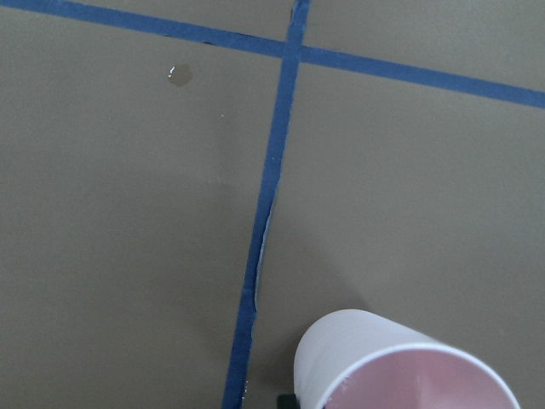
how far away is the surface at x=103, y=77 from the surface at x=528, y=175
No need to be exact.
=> approximately 24 cm
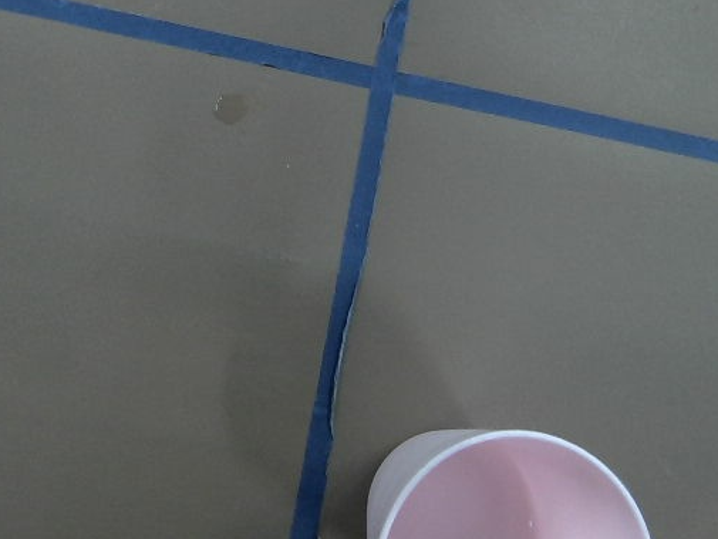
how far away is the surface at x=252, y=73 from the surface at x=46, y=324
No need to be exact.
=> approximately 13 cm
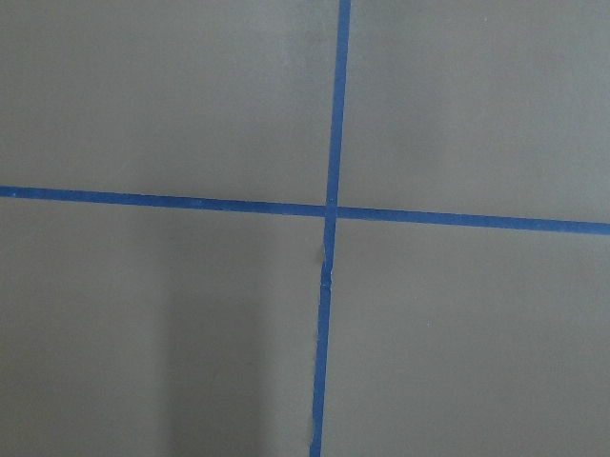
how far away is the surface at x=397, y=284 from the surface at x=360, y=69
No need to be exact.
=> approximately 20 cm
